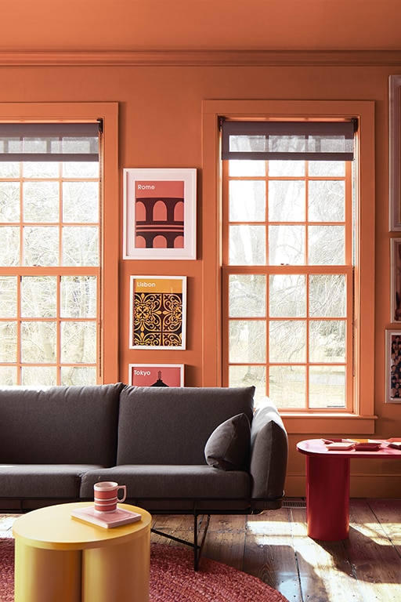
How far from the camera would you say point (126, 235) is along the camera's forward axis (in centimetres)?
502

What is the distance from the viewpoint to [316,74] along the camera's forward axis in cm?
500

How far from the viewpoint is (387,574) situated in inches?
135

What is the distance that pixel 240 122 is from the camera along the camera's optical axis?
198 inches

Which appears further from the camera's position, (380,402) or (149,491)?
(380,402)

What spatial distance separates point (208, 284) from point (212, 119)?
4.23 feet

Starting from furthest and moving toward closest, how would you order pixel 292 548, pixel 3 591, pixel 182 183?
pixel 182 183
pixel 292 548
pixel 3 591

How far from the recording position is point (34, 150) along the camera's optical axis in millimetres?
5070

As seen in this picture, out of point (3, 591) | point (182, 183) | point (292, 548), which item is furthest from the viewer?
point (182, 183)

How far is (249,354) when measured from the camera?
5.10m

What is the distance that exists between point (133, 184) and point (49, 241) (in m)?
0.83

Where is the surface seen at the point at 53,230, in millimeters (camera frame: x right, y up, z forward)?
(-1189, 567, 5145)

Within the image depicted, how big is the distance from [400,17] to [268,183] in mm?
1504

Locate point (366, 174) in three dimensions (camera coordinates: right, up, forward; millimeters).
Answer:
(1297, 990, 4977)

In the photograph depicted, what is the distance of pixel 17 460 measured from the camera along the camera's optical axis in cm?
422

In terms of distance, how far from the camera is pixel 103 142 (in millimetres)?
5031

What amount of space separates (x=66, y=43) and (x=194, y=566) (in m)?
3.83

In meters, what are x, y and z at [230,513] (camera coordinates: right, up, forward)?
(0.17, -1.19, 3.55)

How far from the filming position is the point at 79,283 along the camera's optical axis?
16.9 ft

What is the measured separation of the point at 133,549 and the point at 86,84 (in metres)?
3.71

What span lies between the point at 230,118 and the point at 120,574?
3.59 metres

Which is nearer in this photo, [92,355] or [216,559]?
[216,559]

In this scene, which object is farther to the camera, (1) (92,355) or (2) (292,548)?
(1) (92,355)
